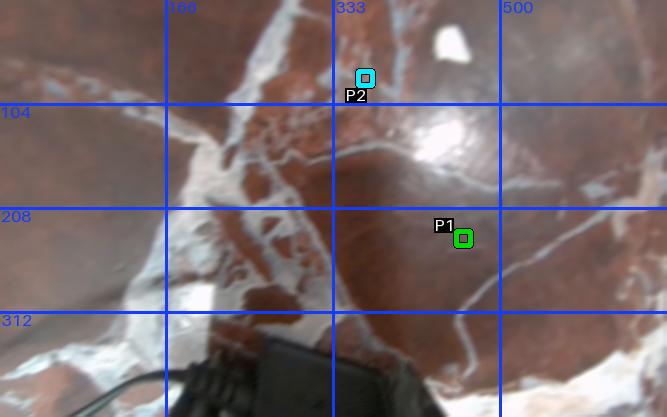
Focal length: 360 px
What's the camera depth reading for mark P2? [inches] 2.6 in
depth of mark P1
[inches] 3.3 in
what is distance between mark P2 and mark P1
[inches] 1.6 in
